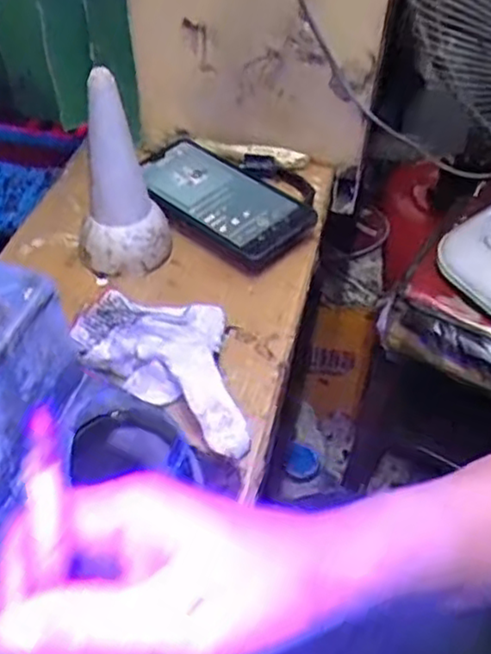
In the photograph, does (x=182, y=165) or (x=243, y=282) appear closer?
(x=243, y=282)

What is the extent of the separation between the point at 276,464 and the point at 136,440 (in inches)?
23.28

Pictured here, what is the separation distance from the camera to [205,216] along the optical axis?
1.733 feet

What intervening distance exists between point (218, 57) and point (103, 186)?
6.79 inches

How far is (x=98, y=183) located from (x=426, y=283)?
1.398 ft

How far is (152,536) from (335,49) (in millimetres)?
415

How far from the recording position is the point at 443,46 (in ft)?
1.945

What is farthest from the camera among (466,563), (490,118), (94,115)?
(490,118)

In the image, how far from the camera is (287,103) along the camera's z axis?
1.899 ft

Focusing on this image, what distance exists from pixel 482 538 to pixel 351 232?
81.5cm

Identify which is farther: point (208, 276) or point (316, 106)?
point (316, 106)

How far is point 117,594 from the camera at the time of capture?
21.1 centimetres

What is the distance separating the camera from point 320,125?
0.585 metres

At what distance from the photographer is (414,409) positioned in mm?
1095

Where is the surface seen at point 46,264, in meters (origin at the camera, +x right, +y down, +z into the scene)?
(-0.150, -0.047, 0.508)

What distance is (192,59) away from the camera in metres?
0.561

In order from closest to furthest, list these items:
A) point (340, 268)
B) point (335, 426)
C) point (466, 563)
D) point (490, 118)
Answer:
point (466, 563) → point (490, 118) → point (340, 268) → point (335, 426)

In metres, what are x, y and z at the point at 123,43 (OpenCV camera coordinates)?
(-0.099, -0.231, 0.546)

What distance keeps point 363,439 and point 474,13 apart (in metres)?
0.760

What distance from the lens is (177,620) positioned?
0.207m

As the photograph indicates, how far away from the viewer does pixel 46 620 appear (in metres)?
0.202

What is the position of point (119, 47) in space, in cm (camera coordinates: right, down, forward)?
(-10.3, -22.9, 54.9)

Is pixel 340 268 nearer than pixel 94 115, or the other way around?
pixel 94 115
